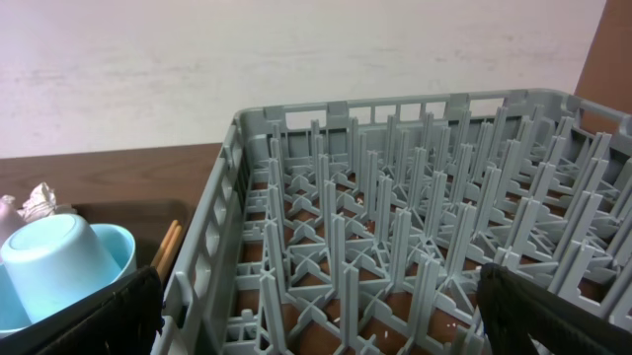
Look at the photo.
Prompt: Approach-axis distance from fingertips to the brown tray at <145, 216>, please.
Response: 282 mm

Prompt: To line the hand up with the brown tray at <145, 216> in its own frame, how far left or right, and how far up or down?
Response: Left 220 mm / down 149 mm

